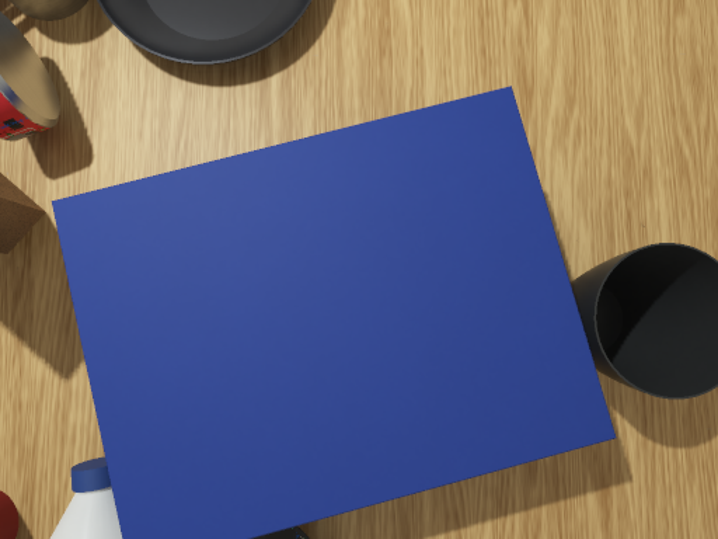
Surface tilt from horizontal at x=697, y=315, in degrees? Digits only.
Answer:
82
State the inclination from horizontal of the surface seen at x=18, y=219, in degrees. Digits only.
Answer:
90
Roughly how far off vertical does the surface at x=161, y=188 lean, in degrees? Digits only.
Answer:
90
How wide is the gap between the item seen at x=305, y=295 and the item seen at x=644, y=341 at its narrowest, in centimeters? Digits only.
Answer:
0.6
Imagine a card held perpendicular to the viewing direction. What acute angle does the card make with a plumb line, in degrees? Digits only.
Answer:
85
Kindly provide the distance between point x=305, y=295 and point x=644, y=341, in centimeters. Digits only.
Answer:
23.6
